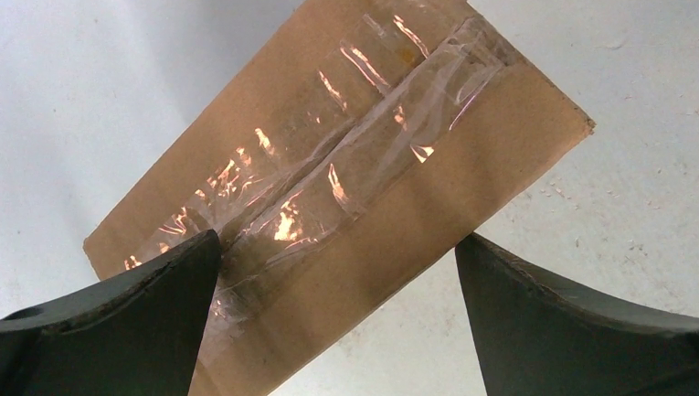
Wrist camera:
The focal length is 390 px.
The straight-line distance between the surface at (644,190) and the surface at (300,152) is 18.6 centimeters.
From where the picture was taken, the surface at (457,315) is about 23.3 centimeters away.
In camera coordinates, the surface at (28,19) has a depth of 34.6 centimeters.
